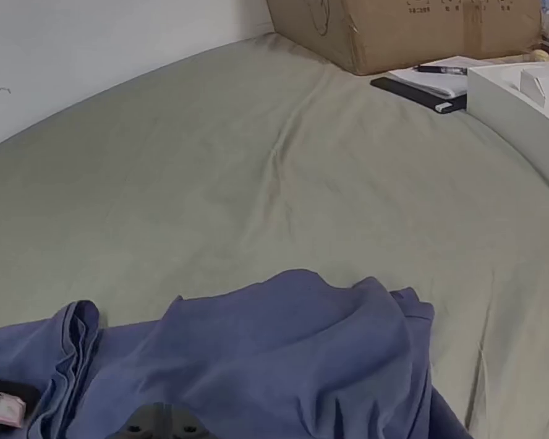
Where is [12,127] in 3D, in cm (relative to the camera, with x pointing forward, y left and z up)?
(98.9, 89.9, 36.8)

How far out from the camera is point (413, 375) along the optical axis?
0.172 m

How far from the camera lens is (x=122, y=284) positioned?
306 mm

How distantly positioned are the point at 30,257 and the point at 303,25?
0.779 meters

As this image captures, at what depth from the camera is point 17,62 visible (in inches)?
34.60

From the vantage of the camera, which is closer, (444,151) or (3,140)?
(444,151)

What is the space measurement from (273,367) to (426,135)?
13.99 inches

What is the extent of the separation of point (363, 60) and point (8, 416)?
0.691 meters

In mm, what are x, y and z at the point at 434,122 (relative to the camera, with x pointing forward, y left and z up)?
(439, -216, 127)

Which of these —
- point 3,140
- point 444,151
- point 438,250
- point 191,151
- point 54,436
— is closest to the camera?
point 54,436

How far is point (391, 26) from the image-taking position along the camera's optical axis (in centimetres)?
57.1

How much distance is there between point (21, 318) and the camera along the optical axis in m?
0.286

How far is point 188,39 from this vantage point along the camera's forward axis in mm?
1033

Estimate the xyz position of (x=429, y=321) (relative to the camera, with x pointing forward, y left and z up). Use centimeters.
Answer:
(20.9, -10.2, -5.9)

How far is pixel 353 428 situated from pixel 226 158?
36.5cm

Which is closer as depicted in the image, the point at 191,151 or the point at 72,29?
the point at 191,151

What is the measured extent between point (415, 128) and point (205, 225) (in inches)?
11.48

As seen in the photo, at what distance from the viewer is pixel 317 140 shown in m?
0.445

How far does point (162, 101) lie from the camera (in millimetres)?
720

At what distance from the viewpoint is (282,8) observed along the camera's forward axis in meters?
0.885

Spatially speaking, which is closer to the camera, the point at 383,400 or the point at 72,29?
the point at 383,400

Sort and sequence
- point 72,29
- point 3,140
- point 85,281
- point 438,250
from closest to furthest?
point 438,250
point 85,281
point 72,29
point 3,140

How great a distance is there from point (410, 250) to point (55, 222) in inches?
17.07
